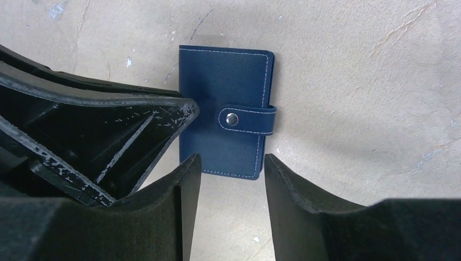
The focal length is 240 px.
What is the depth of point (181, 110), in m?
0.15
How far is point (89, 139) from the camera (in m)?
0.12
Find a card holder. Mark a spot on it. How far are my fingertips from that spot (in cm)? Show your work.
Where the fingertips would meet: at (232, 158), depth ≈ 15.0 cm
Card holder: at (224, 73), depth ≈ 17.8 cm
Forward = object depth - fingertip depth = 17.8 - 15.0 = 2.8 cm
Right of the fingertips ≈ -0.6 cm
Down from the fingertips ≈ -6.1 cm
Straight-line distance = √(forward² + right² + down²) = √(2.8² + (-0.6)² + (-6.1)²) = 6.7 cm
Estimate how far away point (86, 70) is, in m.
0.23
